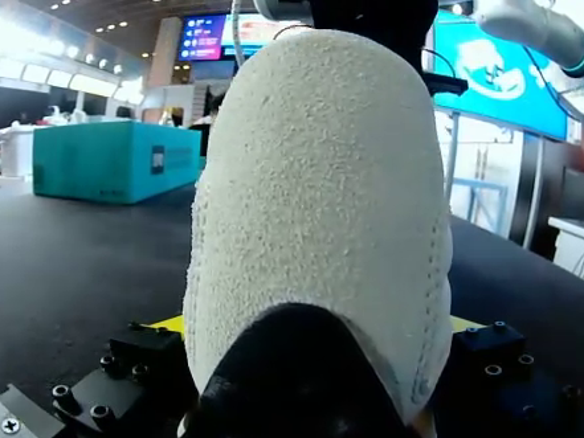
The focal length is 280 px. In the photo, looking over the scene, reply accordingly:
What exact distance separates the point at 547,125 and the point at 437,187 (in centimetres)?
201.2

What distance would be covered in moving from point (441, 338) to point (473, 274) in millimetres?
244

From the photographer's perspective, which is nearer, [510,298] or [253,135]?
[253,135]

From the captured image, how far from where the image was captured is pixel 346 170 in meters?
0.060

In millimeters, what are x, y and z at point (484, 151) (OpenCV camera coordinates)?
(2527, -879, 3003)

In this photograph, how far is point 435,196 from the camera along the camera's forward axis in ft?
0.204

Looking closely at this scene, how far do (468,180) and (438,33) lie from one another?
1381 mm

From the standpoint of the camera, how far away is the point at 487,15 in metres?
0.284

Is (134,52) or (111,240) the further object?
(134,52)

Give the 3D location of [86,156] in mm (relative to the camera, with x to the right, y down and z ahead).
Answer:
(-370, -103, 393)

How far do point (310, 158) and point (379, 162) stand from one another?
0.016 meters

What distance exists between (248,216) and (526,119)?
1.909 m

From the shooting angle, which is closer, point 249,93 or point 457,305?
point 249,93

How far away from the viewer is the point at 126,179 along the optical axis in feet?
1.328

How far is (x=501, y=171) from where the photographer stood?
265.3 cm

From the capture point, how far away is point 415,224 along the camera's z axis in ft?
0.194

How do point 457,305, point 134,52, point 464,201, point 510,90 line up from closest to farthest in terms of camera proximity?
point 457,305
point 510,90
point 464,201
point 134,52

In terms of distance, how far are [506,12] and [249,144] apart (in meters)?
0.509

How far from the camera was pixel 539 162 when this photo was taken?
4.252 feet

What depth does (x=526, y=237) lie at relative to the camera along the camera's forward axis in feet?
4.678

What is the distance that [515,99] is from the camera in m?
1.174

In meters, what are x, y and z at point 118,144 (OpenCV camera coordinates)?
(-0.290, -0.117, 0.389)

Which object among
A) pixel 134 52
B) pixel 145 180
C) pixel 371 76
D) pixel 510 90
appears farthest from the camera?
pixel 134 52
